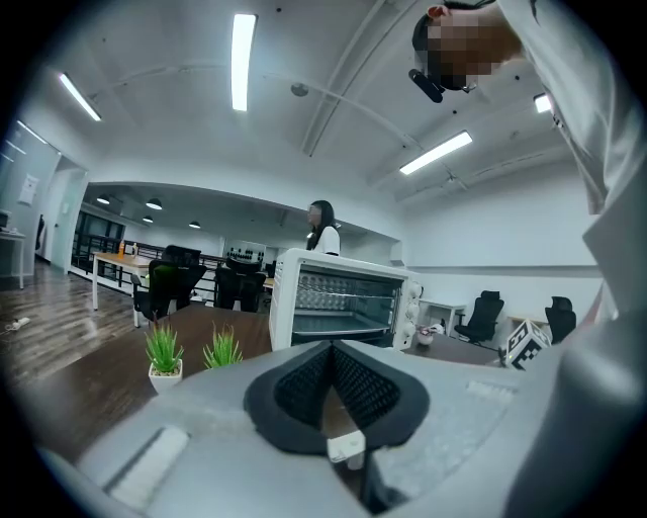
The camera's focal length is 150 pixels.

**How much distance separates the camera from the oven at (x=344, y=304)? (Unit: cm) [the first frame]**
60

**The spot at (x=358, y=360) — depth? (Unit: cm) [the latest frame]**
8

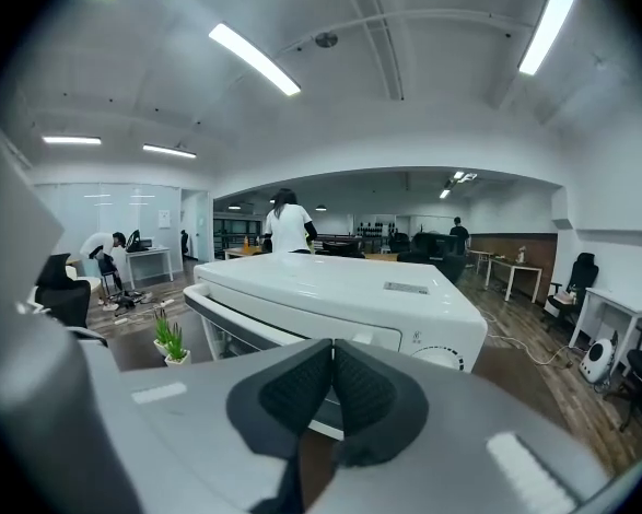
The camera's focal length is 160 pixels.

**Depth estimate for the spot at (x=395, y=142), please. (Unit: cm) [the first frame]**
203

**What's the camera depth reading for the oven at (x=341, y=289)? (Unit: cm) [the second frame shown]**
17

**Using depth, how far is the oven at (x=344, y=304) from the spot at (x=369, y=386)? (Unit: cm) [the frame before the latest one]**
55

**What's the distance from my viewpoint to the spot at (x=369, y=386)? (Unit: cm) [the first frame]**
6

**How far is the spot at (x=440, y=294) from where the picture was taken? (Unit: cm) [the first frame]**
252

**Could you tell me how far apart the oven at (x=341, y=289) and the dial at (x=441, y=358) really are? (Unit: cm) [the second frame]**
11

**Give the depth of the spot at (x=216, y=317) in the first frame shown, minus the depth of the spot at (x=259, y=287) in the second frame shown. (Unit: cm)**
32

